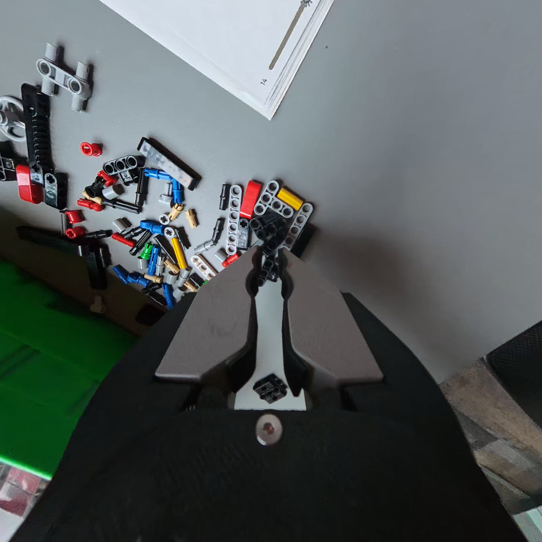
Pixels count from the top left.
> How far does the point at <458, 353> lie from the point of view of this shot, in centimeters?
19.5 cm.
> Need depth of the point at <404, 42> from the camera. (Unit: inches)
4.6 in.
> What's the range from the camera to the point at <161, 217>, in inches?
6.1 in.
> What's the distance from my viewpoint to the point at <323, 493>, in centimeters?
4.1 cm.
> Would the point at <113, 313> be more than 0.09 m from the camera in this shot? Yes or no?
Yes.
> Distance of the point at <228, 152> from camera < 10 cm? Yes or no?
No.
